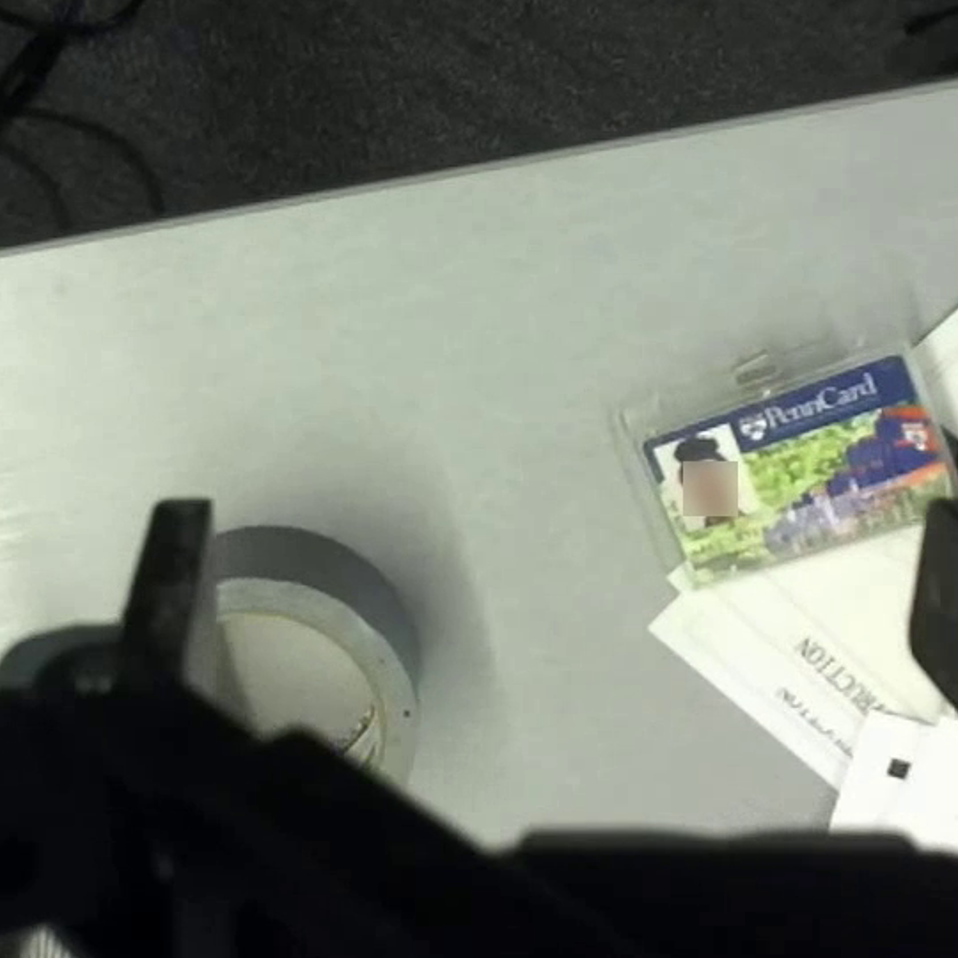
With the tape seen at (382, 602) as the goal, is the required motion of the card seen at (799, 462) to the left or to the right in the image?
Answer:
left
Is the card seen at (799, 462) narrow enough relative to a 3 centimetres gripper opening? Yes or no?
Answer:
no
